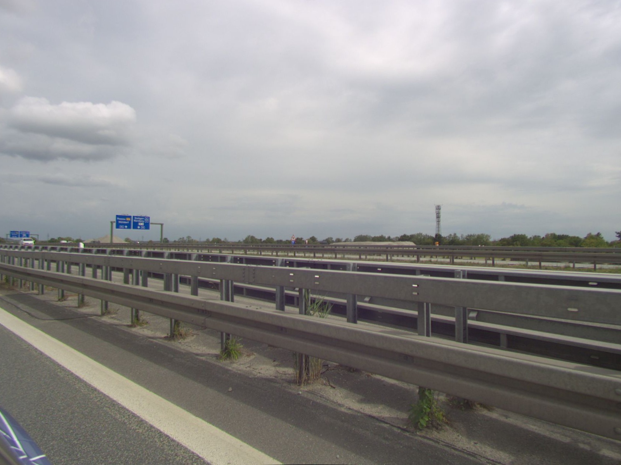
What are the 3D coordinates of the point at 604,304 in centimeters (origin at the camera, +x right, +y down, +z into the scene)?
(164, 39, 214)

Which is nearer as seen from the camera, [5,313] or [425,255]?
[5,313]

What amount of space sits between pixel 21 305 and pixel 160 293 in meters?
3.13

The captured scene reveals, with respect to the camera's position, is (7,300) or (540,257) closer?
(7,300)

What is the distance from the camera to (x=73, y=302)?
31.4 feet

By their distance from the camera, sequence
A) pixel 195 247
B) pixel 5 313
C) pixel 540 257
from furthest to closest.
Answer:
pixel 195 247 > pixel 540 257 > pixel 5 313

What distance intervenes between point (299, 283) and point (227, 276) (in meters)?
4.47

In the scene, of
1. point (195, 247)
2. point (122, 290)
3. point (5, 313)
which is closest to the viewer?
point (5, 313)

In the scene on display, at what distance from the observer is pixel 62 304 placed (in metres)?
9.17

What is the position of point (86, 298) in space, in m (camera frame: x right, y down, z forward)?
(-5.86, 1.68, 10.19)

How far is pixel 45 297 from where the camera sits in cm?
1042

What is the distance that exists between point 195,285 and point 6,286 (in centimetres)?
941

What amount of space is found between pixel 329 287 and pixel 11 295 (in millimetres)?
8942

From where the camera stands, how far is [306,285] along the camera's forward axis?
479 inches

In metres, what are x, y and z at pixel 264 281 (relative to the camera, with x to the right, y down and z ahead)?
(-1.62, 1.66, 13.53)

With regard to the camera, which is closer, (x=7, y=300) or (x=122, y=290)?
(x=7, y=300)

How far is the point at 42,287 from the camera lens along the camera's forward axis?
410 inches

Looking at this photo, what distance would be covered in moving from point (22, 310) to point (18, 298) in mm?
2230

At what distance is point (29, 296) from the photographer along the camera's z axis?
10.5 m

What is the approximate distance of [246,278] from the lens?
48.5 feet

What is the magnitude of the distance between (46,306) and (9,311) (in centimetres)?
72

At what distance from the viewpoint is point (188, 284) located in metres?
7.68

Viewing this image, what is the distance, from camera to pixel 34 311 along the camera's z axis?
27.1 feet
